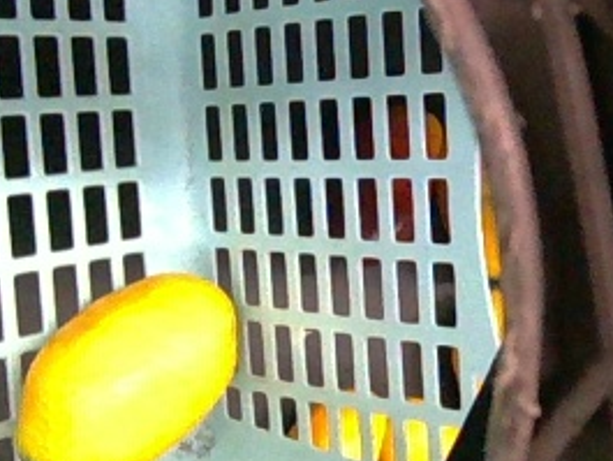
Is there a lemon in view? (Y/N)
Y
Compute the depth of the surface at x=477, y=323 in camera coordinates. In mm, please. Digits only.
276
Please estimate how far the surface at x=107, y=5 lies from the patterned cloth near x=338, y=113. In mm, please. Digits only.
Not found
